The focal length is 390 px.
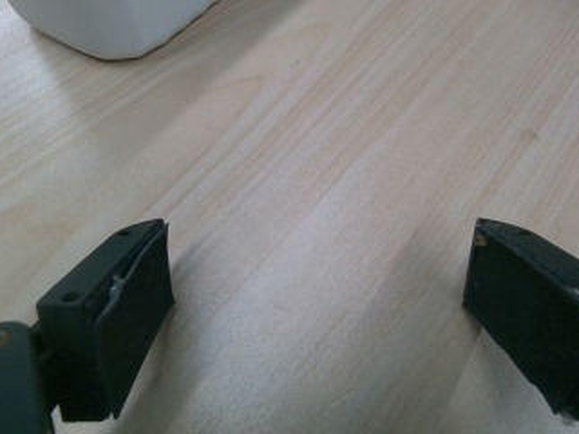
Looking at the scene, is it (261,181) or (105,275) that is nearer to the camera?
(105,275)

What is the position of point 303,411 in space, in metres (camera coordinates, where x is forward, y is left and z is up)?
(0.092, -0.003, -0.046)

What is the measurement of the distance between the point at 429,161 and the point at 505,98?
0.142 feet

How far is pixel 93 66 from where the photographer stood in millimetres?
147

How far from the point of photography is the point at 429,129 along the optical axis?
0.135 meters

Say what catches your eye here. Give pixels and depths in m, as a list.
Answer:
- tub (114, 22): 0.132 m

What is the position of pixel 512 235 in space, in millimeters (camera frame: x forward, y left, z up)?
(82, -46, -4)

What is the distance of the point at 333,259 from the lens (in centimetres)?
11.1

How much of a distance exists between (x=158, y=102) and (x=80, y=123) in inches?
1.08

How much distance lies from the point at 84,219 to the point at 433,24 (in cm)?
15.2

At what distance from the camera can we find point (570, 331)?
0.064m

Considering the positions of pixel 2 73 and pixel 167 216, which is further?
pixel 2 73

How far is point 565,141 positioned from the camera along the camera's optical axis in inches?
5.22

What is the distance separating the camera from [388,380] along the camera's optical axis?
0.315ft

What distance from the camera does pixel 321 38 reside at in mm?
156

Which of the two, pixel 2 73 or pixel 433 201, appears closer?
pixel 433 201

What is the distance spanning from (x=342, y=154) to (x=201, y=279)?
0.060m

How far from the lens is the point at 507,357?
9.9 centimetres
